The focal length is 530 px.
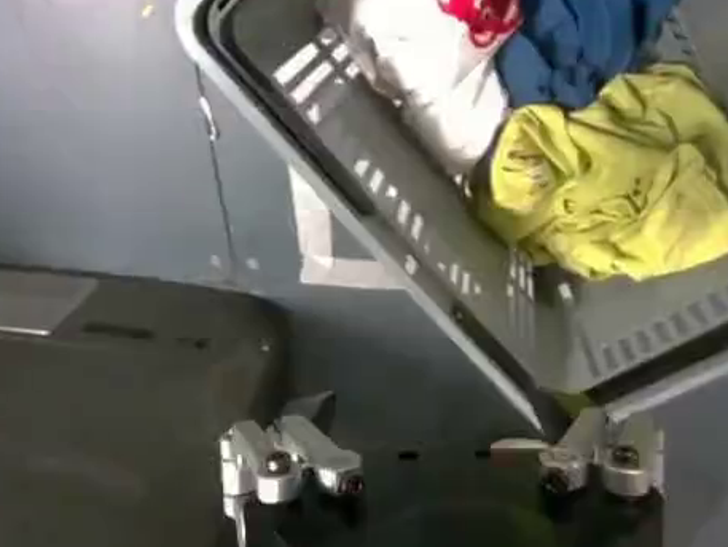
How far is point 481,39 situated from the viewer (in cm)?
37.7

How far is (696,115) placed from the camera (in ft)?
1.307

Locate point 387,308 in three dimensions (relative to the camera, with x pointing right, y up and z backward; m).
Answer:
(0.031, -0.043, -0.642)

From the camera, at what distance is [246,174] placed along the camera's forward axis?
57.8 cm

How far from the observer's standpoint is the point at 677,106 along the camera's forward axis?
0.399 m

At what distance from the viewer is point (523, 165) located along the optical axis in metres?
0.425

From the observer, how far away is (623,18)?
1.273ft

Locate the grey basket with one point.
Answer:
[384,190]

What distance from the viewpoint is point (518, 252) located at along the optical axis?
0.490 meters

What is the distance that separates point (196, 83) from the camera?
1.769 ft
